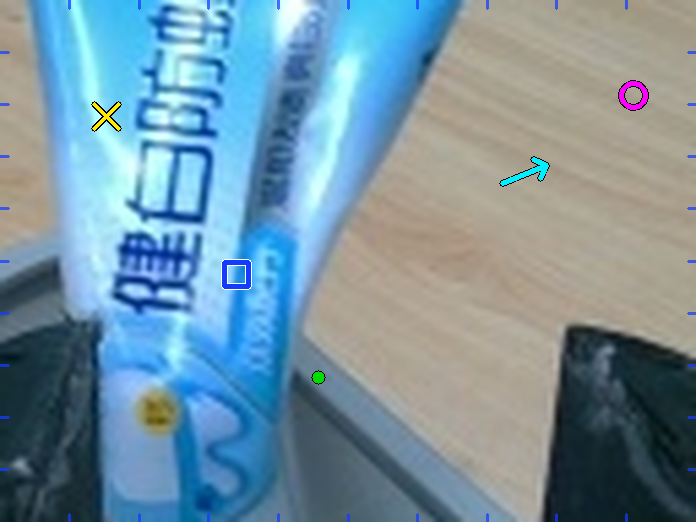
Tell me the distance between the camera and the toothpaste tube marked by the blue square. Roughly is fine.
Somewhere near 135 millimetres.
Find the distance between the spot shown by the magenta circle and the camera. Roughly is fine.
Depth: 407 millimetres.
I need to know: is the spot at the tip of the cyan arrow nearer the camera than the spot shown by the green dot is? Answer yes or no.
No.
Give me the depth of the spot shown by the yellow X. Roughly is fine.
Estimated at 139 millimetres.
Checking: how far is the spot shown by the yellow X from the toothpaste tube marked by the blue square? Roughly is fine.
Just about 24 millimetres.
